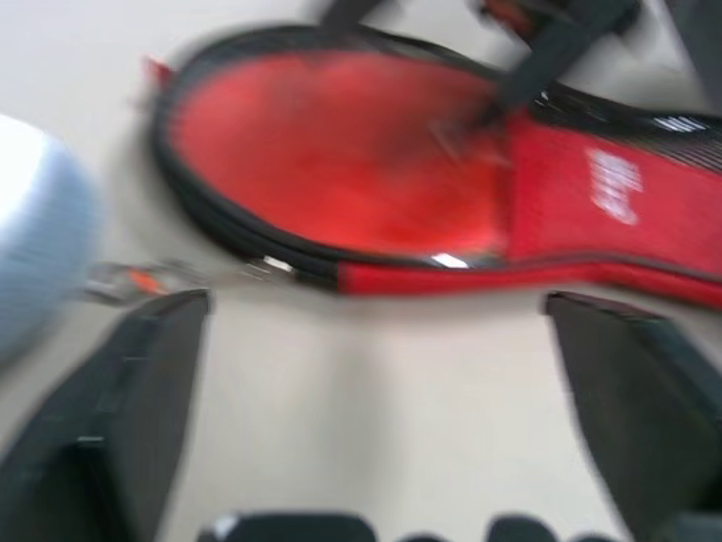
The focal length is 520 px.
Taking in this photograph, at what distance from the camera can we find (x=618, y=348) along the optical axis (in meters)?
0.082

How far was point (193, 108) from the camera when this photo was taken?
22.0cm

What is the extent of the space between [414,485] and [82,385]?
4.30 inches

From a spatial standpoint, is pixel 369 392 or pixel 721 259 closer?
pixel 369 392

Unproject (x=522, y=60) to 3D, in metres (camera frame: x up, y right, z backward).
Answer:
(0.069, 0.053, -0.171)

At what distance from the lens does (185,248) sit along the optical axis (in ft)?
0.625

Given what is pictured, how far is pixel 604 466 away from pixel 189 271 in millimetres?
145

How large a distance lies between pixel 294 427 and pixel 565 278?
4.64 inches

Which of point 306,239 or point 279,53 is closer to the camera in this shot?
point 306,239

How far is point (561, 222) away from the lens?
0.212 metres

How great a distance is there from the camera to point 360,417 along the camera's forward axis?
16.1 cm

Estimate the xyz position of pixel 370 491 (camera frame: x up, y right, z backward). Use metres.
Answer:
(-0.062, 0.003, -0.148)

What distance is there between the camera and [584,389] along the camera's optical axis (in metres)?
0.092

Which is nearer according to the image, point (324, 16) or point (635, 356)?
point (635, 356)

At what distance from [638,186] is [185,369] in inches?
8.51

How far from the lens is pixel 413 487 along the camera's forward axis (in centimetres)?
14.9

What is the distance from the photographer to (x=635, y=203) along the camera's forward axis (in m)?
0.225

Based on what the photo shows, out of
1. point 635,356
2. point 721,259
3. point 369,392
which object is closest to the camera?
point 635,356

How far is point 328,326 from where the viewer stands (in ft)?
0.587

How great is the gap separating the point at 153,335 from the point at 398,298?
12.4 centimetres

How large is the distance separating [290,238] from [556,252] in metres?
0.101

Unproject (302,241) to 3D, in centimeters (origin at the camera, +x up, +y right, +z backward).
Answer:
(1.0, -2.1, -18.2)

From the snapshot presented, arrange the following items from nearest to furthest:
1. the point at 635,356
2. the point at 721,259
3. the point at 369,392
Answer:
the point at 635,356, the point at 369,392, the point at 721,259
